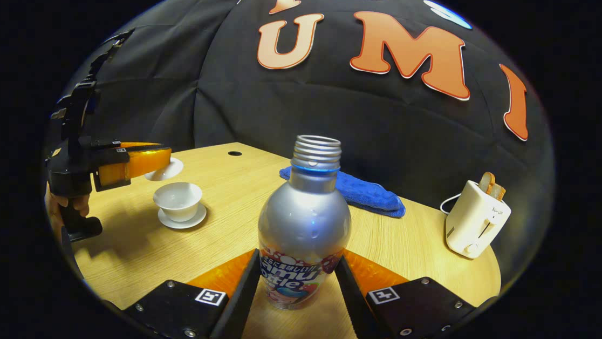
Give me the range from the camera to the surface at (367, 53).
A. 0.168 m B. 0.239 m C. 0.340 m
C.

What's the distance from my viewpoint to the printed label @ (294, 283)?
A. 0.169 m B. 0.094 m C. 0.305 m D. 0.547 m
B.

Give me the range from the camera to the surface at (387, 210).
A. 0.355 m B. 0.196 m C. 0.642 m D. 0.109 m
A.

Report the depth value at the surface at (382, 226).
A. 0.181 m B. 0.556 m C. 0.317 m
C.

